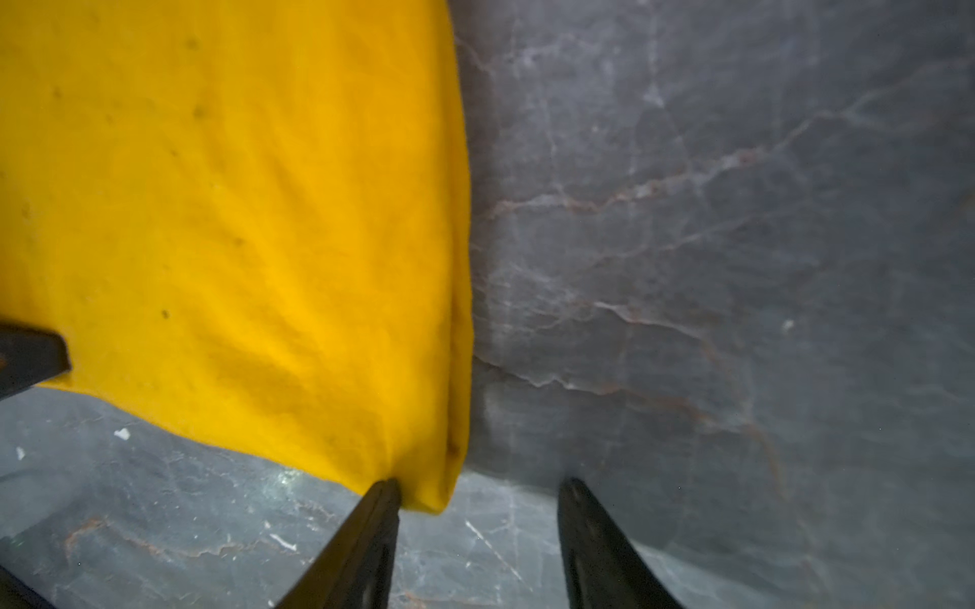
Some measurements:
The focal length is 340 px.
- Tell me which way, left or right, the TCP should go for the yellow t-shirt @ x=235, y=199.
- Left
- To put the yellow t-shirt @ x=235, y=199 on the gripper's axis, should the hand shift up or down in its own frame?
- Up
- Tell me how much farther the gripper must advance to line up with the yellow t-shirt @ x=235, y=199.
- Roughly 2.9 cm
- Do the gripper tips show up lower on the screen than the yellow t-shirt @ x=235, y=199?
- Yes
